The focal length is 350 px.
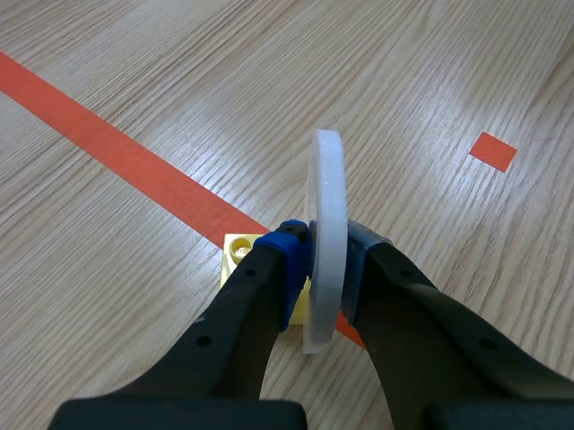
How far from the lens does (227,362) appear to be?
0.207 feet

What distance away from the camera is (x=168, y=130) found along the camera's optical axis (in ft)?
0.624

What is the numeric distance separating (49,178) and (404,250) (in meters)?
0.177

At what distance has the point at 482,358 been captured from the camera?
0.061 metres

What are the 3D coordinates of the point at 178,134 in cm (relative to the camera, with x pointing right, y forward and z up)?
(-6.0, 18.9, 4.7)

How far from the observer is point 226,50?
0.219m

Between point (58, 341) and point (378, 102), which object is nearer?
point (58, 341)

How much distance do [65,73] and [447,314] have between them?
24.2 centimetres

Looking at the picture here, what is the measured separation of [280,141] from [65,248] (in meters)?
0.115

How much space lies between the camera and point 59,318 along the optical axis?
145 millimetres

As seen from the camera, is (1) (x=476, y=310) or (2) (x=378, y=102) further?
(2) (x=378, y=102)

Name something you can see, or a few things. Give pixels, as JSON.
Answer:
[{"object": "yellow block", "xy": [238, 253]}]

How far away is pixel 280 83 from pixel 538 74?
0.516ft

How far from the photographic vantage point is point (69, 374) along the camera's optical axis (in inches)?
5.33

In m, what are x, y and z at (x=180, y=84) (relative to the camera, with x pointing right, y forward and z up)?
(-0.064, 0.206, 0.081)

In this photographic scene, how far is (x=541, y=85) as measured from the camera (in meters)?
0.208

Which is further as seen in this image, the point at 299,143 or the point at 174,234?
the point at 299,143

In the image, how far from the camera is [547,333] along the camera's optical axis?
14.3cm
